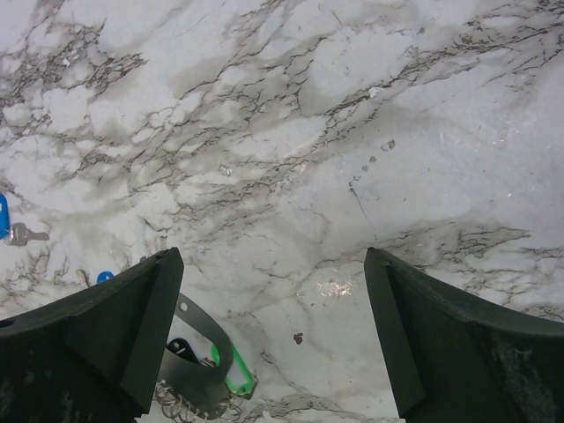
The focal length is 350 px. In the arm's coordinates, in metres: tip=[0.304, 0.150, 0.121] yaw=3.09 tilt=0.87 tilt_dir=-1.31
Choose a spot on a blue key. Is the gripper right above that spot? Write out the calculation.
Blue key: pixel (4, 218)
Where the gripper would land: (329, 232)
Error right in the picture ≈ -0.346 m
Error up in the picture ≈ 0.008 m
Picture right, in the arm's axes = (cos(yaw), sin(yaw)) = (cos(3.09), sin(3.09)) = (-0.999, 0.052)
Picture up, in the arm's axes = (-sin(yaw), cos(yaw)) = (-0.052, -0.999)
Move = error right × picture right + error up × picture up = -0.346 × (-0.999, 0.052) + 0.008 × (-0.052, -0.999) = (0.345, -0.026) m
Goal = tip + move = (0.304, 0.150) + (0.345, -0.026) = (0.649, 0.124) m
Distance to move = √(0.345² + (-0.026)²) = 0.346 m
Lined up (within 0.02 m)? 0.346 ≥ 0.02, so no
